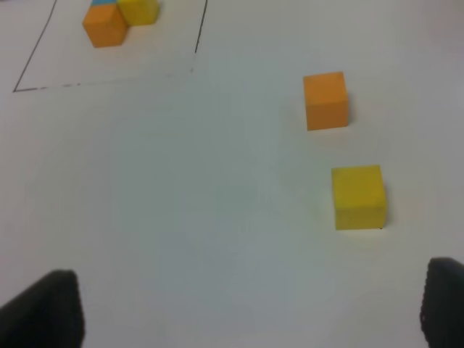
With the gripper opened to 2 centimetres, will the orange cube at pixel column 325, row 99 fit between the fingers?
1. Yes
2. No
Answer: 2
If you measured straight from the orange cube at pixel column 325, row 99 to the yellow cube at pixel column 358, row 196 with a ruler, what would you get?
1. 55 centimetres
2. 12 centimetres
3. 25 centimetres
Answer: 2
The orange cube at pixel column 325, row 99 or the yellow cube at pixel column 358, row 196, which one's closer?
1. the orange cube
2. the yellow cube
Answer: 2
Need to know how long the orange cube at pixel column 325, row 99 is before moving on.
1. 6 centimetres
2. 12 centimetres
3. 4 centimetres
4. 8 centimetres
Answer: 1
